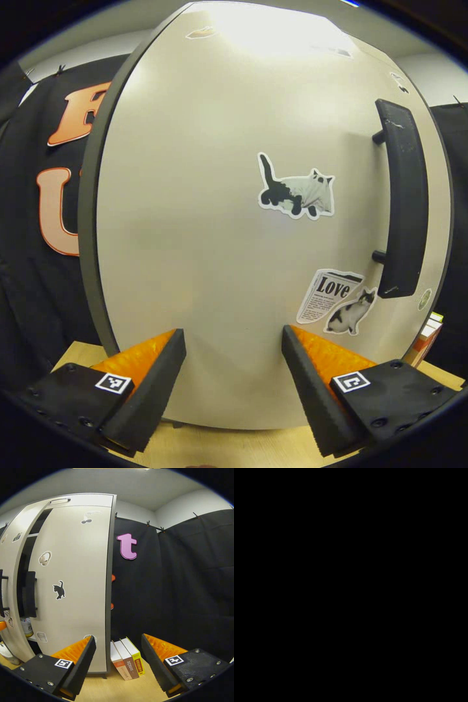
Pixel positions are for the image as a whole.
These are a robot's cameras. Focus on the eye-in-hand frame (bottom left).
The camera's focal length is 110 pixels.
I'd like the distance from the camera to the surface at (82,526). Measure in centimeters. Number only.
27.2
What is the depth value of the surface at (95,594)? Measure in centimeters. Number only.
27.7
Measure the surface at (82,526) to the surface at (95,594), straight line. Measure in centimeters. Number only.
25.4
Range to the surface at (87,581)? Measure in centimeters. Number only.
27.3
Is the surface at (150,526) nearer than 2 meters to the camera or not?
yes
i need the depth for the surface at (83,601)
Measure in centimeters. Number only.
26.9
